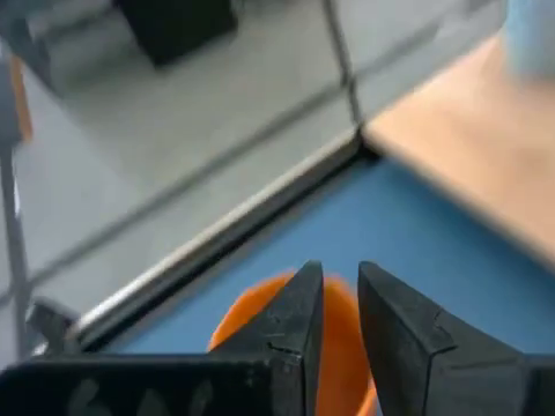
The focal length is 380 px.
**Alignment to the wooden board at (548, 154), two components please: lateral and vertical. [m] A rough figure will do.**
0.17 m right; 0.00 m up

**How much farther forward along the tool axis is the wooden board at (548, 154) than the fingertips? [m] A rough figure will do.**
0.18 m

